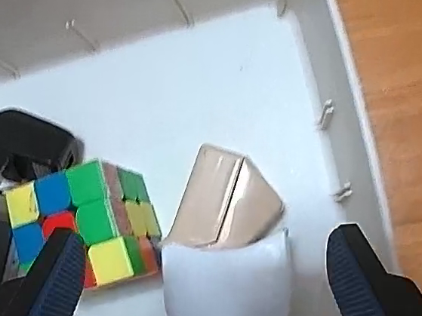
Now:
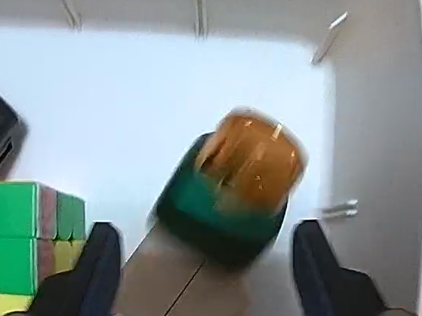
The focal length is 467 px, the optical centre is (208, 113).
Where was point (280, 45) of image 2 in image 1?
[251, 11]
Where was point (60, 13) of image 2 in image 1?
[81, 45]
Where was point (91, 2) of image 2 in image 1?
[103, 23]
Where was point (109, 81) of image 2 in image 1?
[135, 77]
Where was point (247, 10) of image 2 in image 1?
out of view
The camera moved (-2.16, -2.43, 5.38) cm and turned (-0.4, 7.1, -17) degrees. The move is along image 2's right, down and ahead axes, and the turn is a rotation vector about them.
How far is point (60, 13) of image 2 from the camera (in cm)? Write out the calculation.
Same point in image 1: (81, 45)
Lens distortion: too large to triangulate
Depth by eye ≈ 19.5 cm
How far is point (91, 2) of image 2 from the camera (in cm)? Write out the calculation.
Same point in image 1: (103, 23)
Lens distortion: too large to triangulate
Depth by eye ≈ 18.5 cm
